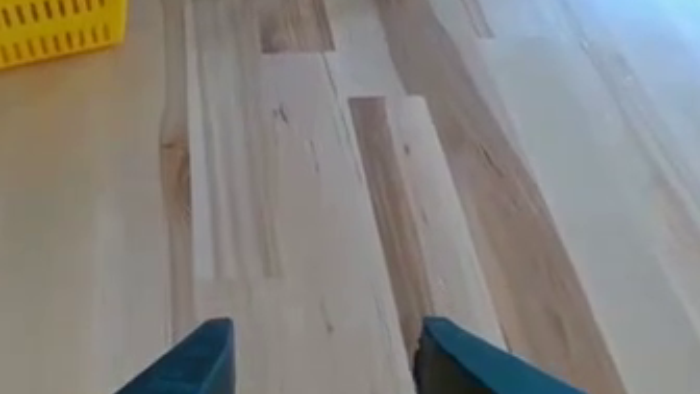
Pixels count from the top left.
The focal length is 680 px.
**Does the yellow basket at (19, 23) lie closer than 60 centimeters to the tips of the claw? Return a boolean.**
True

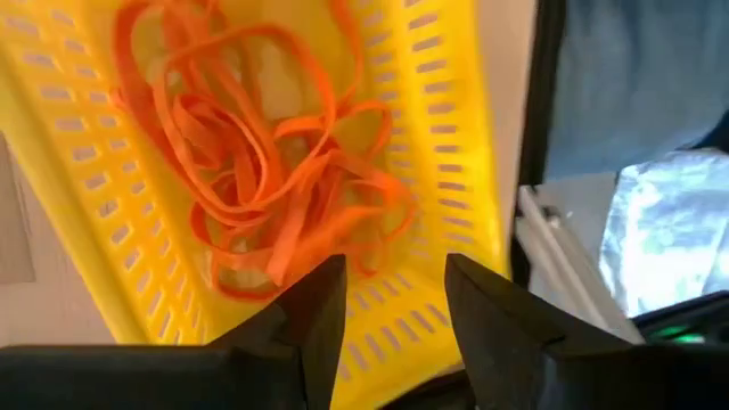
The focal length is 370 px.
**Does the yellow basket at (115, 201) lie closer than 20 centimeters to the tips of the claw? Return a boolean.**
True

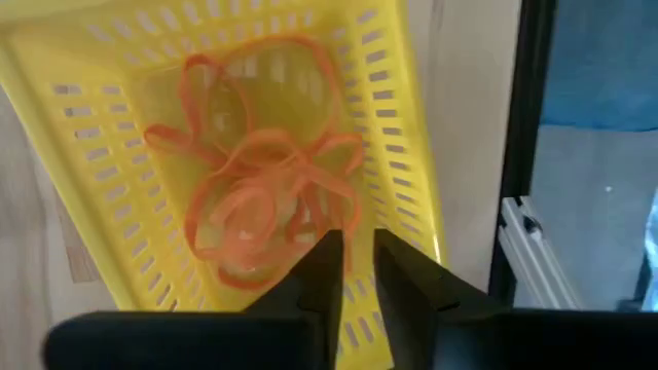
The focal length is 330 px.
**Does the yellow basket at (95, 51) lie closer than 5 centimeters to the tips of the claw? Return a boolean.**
False

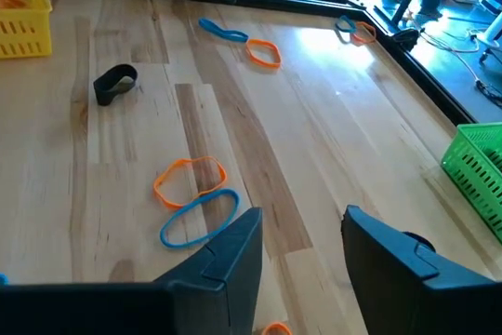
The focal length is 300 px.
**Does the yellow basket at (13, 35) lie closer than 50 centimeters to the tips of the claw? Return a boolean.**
True

